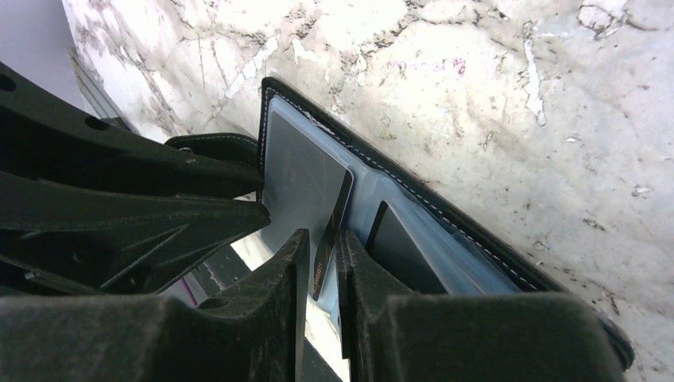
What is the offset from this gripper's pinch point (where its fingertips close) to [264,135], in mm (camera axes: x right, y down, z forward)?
(-31, -47, 22)

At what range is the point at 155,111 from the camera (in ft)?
1.008

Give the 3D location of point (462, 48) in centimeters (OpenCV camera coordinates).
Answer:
(3.3, -3.8, 9.1)

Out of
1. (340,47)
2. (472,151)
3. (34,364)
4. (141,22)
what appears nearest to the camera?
(34,364)

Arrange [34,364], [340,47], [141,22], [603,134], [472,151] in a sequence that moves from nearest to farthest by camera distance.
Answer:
[34,364]
[603,134]
[472,151]
[340,47]
[141,22]

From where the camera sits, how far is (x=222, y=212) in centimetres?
15.6

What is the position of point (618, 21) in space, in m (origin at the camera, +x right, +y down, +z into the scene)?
(0.055, -0.034, 0.067)

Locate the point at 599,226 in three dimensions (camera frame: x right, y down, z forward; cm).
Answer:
(6.2, 0.8, 8.1)

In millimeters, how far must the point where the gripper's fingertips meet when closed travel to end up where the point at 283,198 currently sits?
37

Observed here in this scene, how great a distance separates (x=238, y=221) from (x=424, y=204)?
3.59 inches

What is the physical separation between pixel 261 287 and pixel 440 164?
0.065 meters

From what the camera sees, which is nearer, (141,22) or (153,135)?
(141,22)

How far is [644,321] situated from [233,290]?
9.8cm

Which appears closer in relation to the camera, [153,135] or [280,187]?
[280,187]

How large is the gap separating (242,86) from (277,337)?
0.149 metres

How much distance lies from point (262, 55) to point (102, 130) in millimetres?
79

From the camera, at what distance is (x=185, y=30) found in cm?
20.8

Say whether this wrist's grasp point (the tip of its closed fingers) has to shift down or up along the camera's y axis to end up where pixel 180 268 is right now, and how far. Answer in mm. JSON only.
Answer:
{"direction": "down", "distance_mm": 19}

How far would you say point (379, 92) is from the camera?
116mm

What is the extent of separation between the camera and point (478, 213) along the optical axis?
104 mm

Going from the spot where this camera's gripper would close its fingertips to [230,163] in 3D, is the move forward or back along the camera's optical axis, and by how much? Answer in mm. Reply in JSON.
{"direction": "forward", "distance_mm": 26}

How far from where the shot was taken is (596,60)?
71 mm

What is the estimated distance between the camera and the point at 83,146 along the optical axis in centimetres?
14.3

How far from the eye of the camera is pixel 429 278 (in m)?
0.115

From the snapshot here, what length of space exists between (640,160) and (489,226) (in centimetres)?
4.0

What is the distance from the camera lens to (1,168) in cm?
13.5

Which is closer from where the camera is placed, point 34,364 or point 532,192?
point 34,364
